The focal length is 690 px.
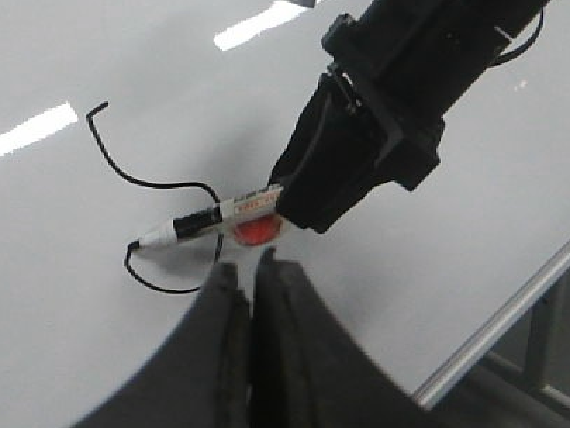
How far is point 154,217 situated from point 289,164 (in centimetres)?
9.0

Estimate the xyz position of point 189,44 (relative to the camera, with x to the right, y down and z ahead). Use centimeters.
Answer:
(-6.0, -10.6, 42.4)

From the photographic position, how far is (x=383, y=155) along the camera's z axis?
0.274m

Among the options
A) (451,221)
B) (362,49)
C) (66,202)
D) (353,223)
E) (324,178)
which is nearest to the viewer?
(362,49)

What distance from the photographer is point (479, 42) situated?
0.306 metres

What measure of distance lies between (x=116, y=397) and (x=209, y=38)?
0.378 m

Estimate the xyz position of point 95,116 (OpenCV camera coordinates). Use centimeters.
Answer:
(-10.9, -5.6, 39.0)

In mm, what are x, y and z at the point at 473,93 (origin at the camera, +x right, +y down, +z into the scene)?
(150, -96, 553)

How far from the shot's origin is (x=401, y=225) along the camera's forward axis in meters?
0.504

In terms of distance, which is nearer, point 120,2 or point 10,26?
point 10,26

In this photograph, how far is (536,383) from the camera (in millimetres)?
1335

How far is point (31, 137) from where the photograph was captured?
36.9 cm

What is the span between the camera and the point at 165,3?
417mm

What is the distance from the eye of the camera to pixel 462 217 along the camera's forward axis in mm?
538

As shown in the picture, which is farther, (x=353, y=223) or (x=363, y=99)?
(x=353, y=223)

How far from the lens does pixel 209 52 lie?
16.97 inches

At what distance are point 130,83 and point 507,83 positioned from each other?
0.326 metres

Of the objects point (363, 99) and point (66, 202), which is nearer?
point (363, 99)

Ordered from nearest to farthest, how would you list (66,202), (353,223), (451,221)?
(66,202)
(353,223)
(451,221)

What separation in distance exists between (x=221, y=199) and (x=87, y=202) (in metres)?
0.085

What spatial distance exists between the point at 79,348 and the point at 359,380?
12.63 inches

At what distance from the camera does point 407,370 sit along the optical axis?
505 millimetres

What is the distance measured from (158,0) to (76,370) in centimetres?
22.1
